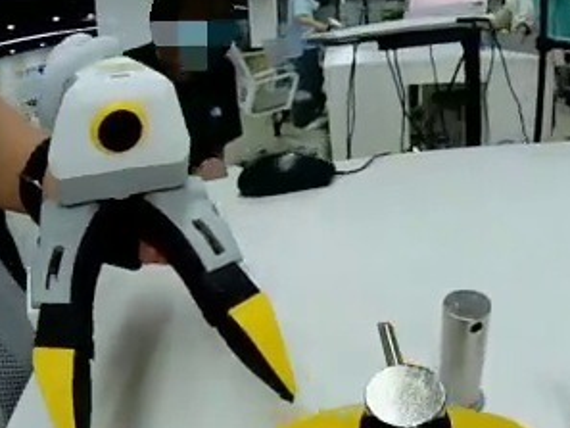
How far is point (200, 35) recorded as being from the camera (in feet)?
3.034

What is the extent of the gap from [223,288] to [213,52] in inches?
35.65

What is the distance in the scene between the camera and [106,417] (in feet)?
0.660

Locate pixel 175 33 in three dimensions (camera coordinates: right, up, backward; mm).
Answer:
(-289, 431, -905)

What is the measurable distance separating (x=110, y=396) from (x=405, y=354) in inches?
7.10

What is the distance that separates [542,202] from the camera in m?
0.330

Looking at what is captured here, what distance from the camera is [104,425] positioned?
0.642 feet

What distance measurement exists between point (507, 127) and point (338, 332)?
1887mm

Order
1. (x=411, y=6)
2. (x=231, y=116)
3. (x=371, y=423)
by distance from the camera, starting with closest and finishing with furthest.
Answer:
1. (x=371, y=423)
2. (x=411, y=6)
3. (x=231, y=116)

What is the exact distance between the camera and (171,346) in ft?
0.821

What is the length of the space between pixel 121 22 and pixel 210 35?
13.506ft

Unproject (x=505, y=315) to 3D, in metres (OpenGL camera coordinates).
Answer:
(0.130, -0.062, -0.213)

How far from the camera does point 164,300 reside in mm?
302

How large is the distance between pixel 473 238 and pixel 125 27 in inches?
193.71

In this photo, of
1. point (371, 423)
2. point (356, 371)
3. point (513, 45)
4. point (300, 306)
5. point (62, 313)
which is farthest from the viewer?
point (513, 45)

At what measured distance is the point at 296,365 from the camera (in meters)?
0.217

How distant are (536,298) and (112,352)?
11.29 inches

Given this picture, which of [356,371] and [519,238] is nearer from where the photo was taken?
[356,371]

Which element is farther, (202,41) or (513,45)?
(513,45)

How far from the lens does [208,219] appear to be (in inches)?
8.37

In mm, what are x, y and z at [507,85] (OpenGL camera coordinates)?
(1027, 639, -1666)

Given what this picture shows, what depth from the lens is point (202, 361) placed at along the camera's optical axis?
23.3 centimetres

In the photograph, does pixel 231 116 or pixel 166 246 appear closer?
pixel 166 246
